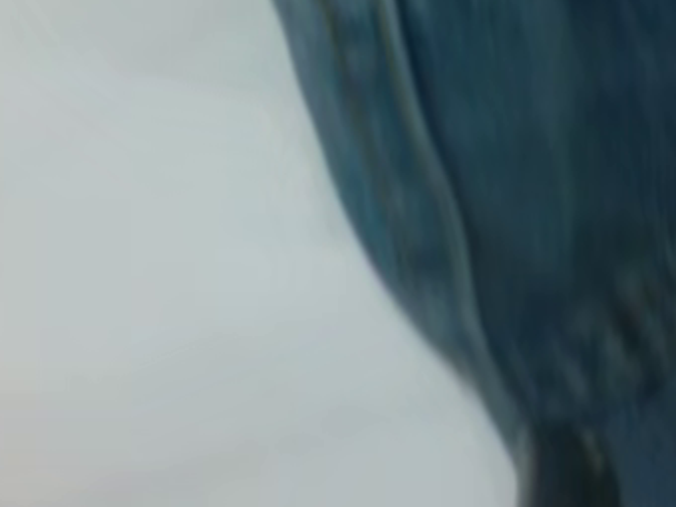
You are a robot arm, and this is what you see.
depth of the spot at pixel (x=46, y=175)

19.9 cm.

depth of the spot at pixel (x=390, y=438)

20.9 cm.

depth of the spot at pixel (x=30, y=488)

22.3 cm.

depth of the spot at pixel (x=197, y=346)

20.7 cm.

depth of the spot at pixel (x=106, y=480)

22.0 cm.

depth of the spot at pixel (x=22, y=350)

21.2 cm.

